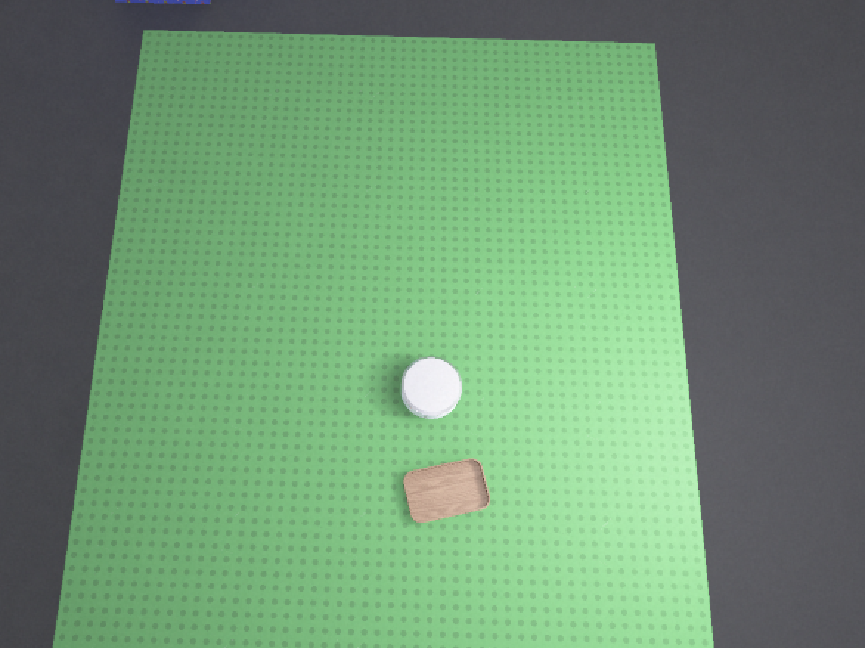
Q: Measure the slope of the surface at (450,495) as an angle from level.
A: ~0 degrees
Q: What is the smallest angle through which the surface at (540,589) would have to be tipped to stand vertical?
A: ~90 degrees
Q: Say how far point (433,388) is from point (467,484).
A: ~14.0 cm
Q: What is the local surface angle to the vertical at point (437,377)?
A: ~90 degrees
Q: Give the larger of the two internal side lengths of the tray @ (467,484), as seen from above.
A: ~10.6 cm
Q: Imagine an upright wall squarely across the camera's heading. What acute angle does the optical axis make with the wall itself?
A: ~19 degrees
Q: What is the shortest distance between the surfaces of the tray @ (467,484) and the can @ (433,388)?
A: ~6.4 cm
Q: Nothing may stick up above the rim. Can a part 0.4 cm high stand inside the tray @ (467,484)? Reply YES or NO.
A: YES
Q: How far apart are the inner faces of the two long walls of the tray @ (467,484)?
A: ~6.6 cm
